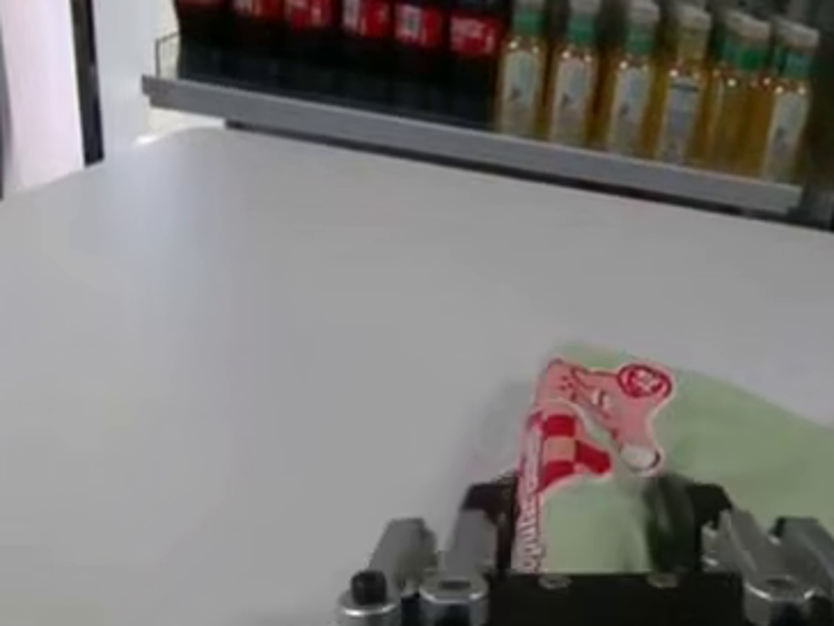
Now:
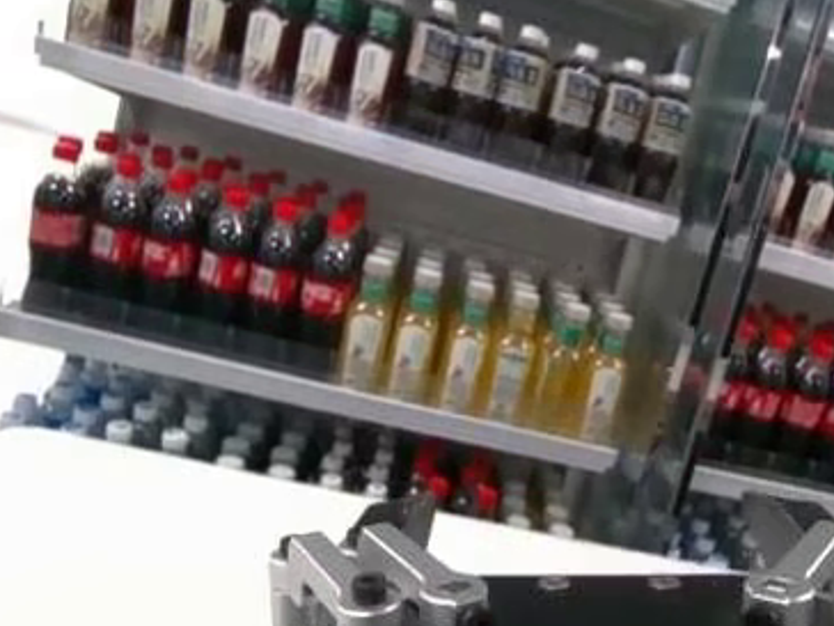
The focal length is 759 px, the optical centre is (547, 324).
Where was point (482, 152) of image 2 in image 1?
out of view
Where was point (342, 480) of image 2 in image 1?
hidden
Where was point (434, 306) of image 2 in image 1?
[592, 36]
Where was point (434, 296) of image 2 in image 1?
[592, 25]
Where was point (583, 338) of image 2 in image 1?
[761, 61]
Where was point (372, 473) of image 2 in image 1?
hidden
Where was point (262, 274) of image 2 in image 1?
[407, 14]
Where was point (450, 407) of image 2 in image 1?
[616, 149]
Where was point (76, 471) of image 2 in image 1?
[267, 161]
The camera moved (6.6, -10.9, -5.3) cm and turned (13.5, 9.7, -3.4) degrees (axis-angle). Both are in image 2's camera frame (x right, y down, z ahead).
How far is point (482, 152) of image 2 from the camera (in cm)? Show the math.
Same point in image 1: out of view, so can't triangulate
Depth by eye ≈ 109.8 cm
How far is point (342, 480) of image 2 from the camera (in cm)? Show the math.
Same point in image 1: hidden, so can't triangulate
Depth by eye ≈ 116.5 cm
